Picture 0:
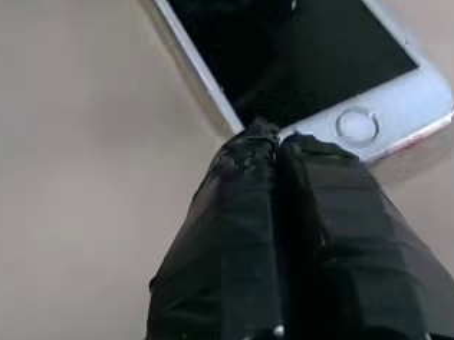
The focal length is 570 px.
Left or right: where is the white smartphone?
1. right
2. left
1.
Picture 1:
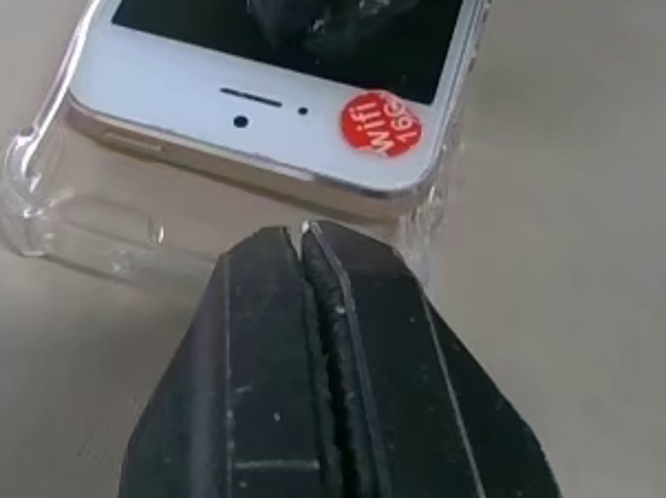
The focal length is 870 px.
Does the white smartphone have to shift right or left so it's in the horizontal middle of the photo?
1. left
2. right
2.
